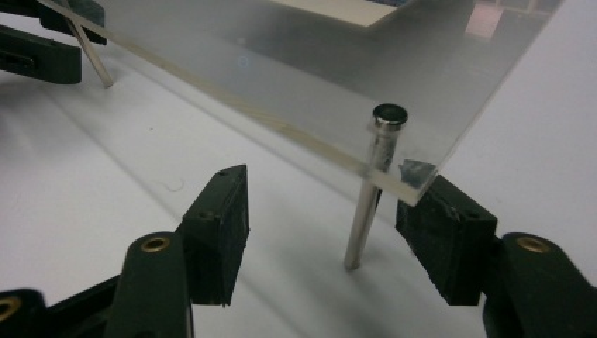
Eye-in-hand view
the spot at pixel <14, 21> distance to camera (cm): 31.7
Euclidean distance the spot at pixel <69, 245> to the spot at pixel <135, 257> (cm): 11.4
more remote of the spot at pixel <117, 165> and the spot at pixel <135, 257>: spot at pixel <117, 165>
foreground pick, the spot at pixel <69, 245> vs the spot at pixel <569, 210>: spot at pixel <569, 210>
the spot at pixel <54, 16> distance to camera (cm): 21.2
